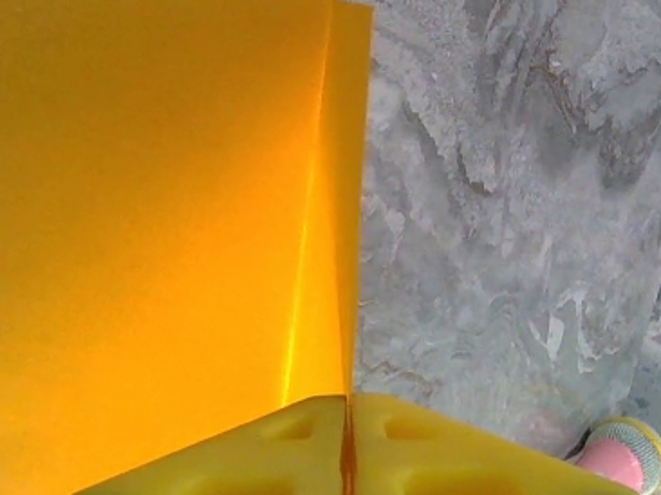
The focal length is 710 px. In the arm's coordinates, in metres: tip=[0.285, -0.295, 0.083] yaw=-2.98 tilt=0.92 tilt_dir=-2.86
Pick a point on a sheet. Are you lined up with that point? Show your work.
Sheet: at (109, 271)
Where the gripper would land if lowered vertically: (83, 291)
Error right in the picture ~ 0.005 m
Error up in the picture ~ 0.002 m
Picture right, in the arm's axes = (cos(yaw), sin(yaw)) = (cos(-2.98), sin(-2.98)) = (-0.987, -0.161)
Picture up, in the arm's axes = (-sin(yaw), cos(yaw)) = (0.161, -0.987)
Move = error right * picture right + error up * picture up = 0.005 * (-0.987, -0.161) + 0.002 * (0.161, -0.987) = (-0.005, -0.003) m
New position = tip + move = (0.285, -0.295) + (-0.005, -0.003) = (0.280, -0.298) m
Distance to move = sqrt((-0.005)**2 + (-0.003)**2) = 0.006 m
Lined up (within 0.02 m)? 0.006 < 0.02, so yes
